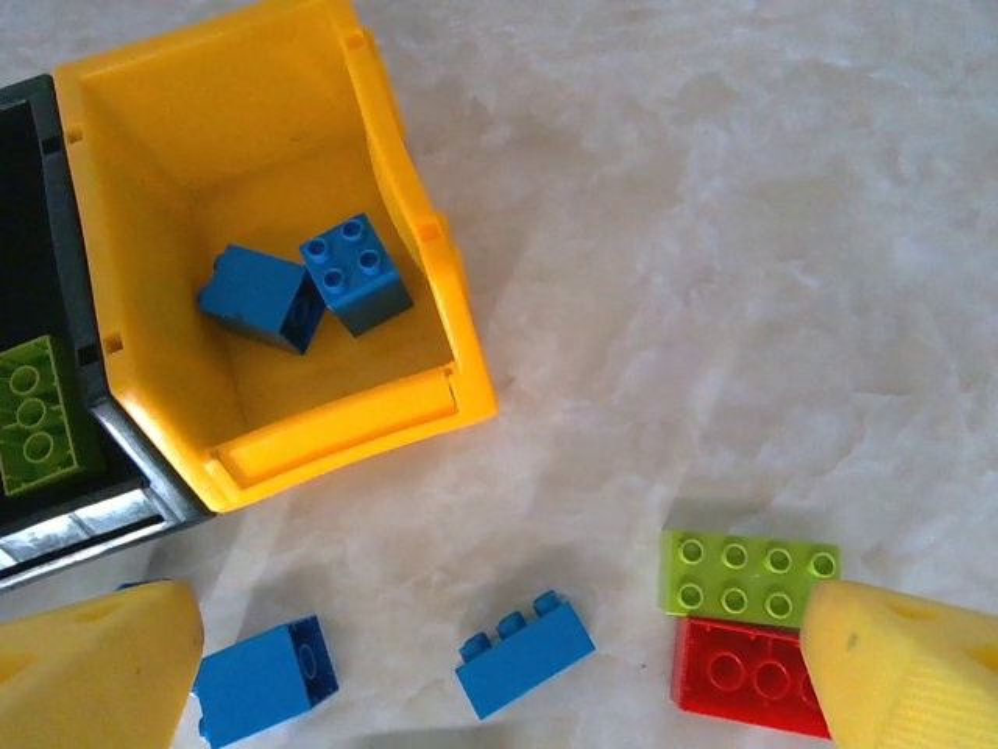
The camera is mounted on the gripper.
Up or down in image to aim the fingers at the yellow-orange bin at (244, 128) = up
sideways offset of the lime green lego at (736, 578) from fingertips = right: 0.089 metres
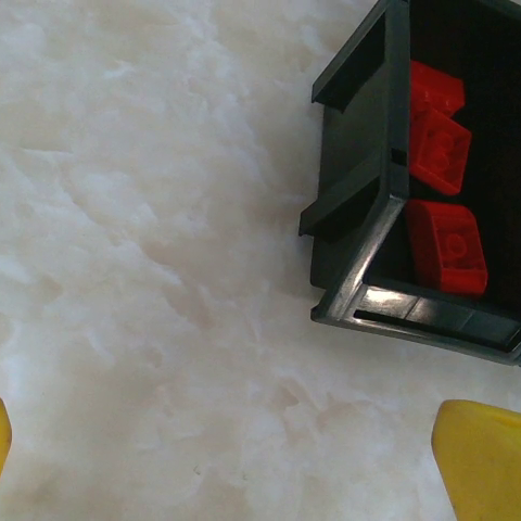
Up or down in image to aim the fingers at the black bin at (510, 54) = up
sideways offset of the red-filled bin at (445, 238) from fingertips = right: 0.124 metres
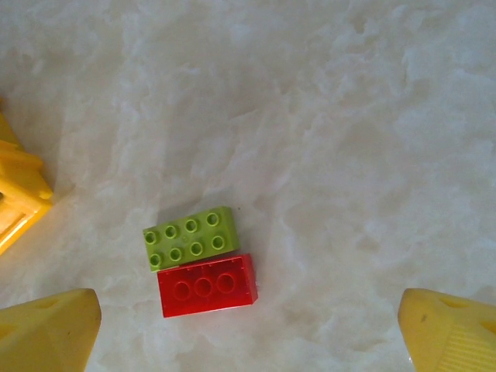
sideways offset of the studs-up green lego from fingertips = left: 0.029 metres
